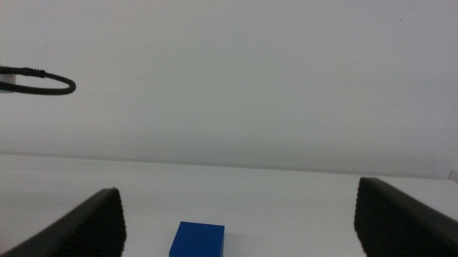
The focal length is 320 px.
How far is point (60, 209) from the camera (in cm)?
45.6
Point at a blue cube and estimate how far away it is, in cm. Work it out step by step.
Position in the image: (199, 238)
Edges: (175, 239), (222, 241)
Size in the image = sqrt((222 - 175)^2 + (241 - 239)^2) = 47 px
True size: about 5.5 cm
Distance from the camera = focal length * true size / size in the image = 320 * 5.5 / 47 = 37.4 cm
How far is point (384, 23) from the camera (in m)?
0.559
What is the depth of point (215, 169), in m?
0.601
